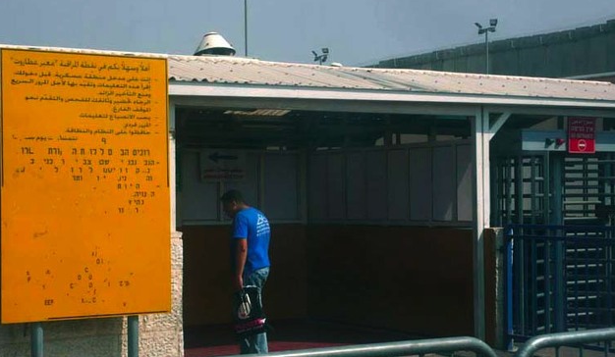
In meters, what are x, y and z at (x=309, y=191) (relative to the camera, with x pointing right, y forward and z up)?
(0.03, 15.09, -0.19)

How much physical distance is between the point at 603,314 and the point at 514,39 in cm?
2668

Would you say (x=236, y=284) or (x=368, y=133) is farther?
(x=368, y=133)

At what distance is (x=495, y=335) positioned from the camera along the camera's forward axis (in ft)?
38.1

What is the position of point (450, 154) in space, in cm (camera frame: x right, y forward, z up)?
(168, 1253, 28)

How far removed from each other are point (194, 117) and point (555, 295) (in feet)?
15.7

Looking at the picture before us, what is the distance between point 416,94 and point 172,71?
2.51m

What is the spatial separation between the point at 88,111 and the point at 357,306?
6226 mm

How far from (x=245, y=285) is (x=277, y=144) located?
204 inches

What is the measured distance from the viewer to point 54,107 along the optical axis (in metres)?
8.52

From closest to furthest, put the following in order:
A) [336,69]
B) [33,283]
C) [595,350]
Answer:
[33,283], [595,350], [336,69]

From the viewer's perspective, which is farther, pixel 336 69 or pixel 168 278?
pixel 336 69

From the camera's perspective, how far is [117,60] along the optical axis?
29.1 ft

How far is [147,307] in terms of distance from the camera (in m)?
8.91

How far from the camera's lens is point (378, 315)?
1354cm

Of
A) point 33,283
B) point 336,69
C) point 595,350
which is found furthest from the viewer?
point 336,69

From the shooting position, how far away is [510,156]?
484 inches

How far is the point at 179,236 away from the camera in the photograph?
371 inches

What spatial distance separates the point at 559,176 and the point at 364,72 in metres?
2.69

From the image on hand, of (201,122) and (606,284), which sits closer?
(606,284)

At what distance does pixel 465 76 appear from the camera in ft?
46.8

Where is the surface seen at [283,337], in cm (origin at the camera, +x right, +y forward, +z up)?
(-30, 1318, -197)

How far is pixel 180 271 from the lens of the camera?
31.0 ft
